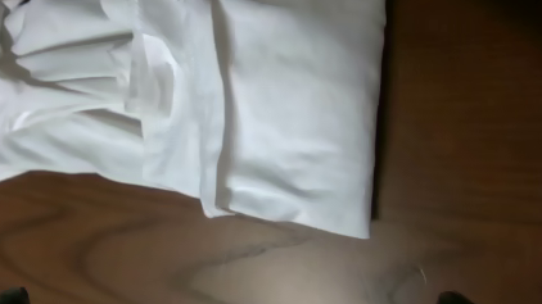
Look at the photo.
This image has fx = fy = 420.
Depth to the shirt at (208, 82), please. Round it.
0.24 m.

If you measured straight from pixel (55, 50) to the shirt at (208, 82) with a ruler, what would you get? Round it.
0.13 m.

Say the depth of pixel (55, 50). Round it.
0.29 m.

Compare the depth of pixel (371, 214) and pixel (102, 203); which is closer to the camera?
Pixel (371, 214).

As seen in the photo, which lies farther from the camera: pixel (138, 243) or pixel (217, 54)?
Pixel (138, 243).

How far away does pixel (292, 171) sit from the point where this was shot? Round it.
0.25 m.

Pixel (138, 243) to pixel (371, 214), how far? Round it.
0.17 m.

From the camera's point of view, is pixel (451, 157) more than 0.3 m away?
No.

